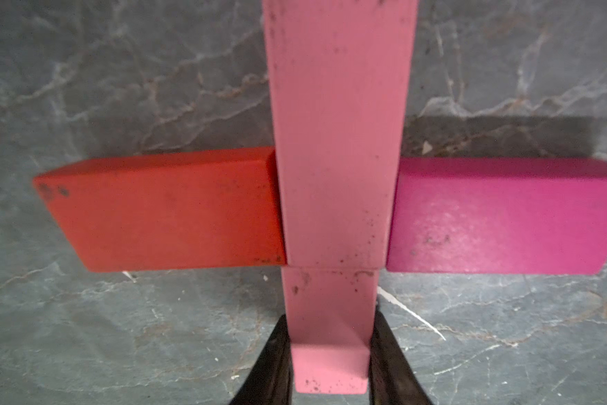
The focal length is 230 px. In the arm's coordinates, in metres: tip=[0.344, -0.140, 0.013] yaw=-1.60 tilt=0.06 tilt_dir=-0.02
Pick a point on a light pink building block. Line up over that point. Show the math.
Light pink building block: at (331, 370)
Where the gripper would land: (331, 329)
Gap right in the picture ≈ 0.000 m
Gap up in the picture ≈ -0.002 m
Picture right, in the arm's axes = (cos(yaw), sin(yaw)) = (cos(-1.60), sin(-1.60)) = (-0.029, -1.000)
Picture up, in the arm's axes = (-sin(yaw), cos(yaw)) = (1.000, -0.029)
Move = gap right × picture right + gap up × picture up = 0.000 × (-0.029, -1.000) + (-0.002) × (1.000, -0.029) = (-0.002, 0.000) m
Target = tip + move = (0.344, -0.140) + (-0.002, 0.000) = (0.342, -0.140) m
Distance to move = √((-0.002)² + 0.000²) = 0.002 m
Lined up to begin with (within 0.02 m)? 0.002 < 0.02, so yes
